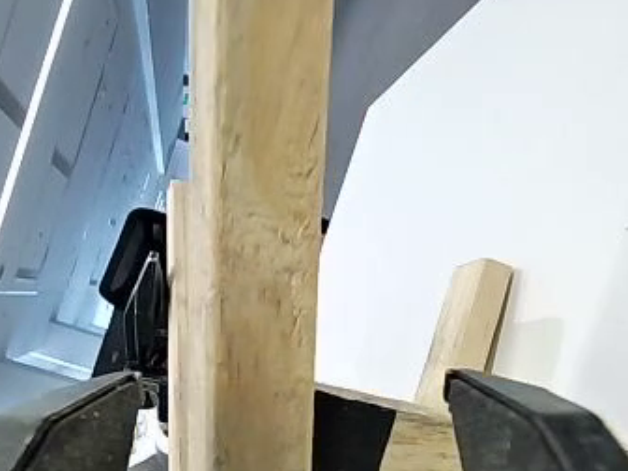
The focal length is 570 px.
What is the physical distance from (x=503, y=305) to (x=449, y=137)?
219mm

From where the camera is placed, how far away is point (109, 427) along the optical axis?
8.7 cm

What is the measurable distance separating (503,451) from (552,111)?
1.094 ft

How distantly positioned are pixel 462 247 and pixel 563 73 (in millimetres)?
118

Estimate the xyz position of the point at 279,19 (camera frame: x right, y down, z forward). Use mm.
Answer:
(-5, -27, 81)

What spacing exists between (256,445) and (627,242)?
0.777 feet

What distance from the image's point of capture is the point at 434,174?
20.24 inches

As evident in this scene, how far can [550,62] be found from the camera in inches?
15.64

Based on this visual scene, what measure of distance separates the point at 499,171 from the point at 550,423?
354 mm

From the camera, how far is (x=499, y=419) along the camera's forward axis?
7.7cm

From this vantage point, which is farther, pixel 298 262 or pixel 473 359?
pixel 473 359

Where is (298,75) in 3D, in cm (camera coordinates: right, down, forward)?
(-0.2, -2.1, 8.2)

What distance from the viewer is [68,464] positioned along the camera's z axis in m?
0.072

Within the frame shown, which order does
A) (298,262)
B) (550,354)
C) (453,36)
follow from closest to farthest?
(298,262) < (550,354) < (453,36)

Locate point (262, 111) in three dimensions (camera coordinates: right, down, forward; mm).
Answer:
(-7, -16, 80)

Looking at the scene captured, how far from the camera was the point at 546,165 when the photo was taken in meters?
0.352

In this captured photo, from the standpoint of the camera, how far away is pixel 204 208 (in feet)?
0.260

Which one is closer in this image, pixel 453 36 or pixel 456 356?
pixel 456 356

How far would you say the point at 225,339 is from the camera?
7.6cm

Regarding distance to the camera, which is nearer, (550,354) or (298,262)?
(298,262)

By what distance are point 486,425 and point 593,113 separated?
0.290 metres

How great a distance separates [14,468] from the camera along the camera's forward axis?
60mm

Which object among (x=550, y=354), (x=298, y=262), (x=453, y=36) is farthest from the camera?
(x=453, y=36)
